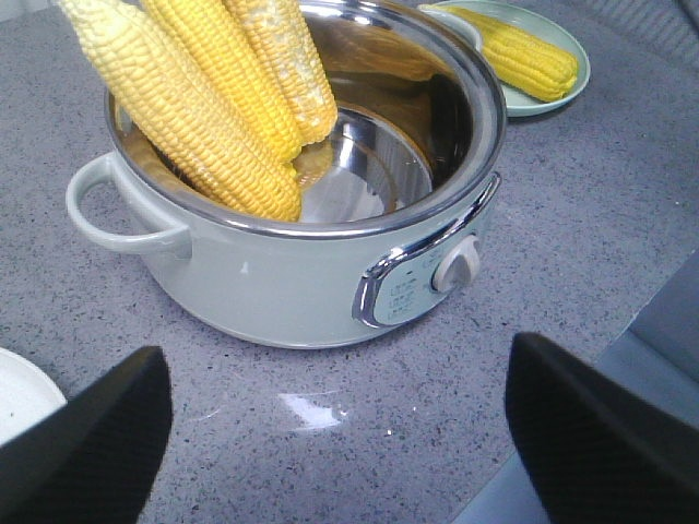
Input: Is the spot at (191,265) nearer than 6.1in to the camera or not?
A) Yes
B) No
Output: B
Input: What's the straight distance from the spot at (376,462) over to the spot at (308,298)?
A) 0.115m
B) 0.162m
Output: A
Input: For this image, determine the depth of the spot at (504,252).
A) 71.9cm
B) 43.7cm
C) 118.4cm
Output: B
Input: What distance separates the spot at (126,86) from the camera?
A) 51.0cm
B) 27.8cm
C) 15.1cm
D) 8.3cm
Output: B
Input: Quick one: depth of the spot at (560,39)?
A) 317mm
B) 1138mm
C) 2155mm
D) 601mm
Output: D
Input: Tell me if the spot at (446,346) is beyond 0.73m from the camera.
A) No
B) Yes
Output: A
